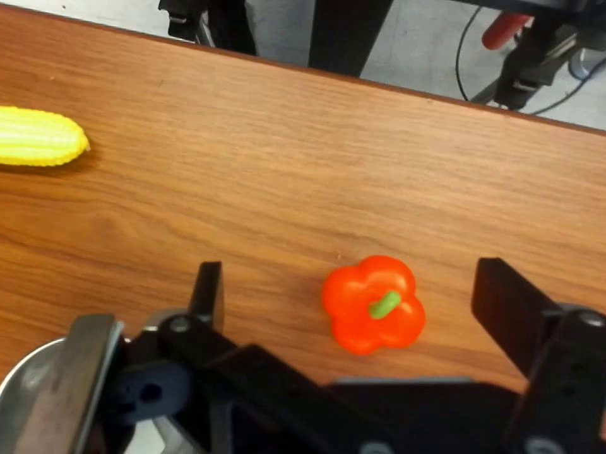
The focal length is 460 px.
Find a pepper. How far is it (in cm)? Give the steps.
Position in the image: (372, 306)
Edges: (331, 319), (414, 293)
Size in the image = sqrt((414 - 331)^2 + (319 - 293)^2) = 87 px
Physical size ≈ 4.7 cm
Depth = focal length * physical size / size in the image = 460 * 4.7 / 87 = 24.9 cm
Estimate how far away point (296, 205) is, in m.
0.292
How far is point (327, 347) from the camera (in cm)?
29.1
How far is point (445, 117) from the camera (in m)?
0.289
